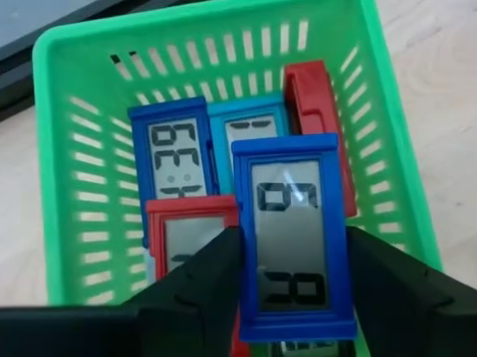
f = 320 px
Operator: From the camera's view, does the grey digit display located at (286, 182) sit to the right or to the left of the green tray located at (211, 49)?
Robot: right
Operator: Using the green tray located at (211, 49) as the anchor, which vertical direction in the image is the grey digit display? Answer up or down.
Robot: down
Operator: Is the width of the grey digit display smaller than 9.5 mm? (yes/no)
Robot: no
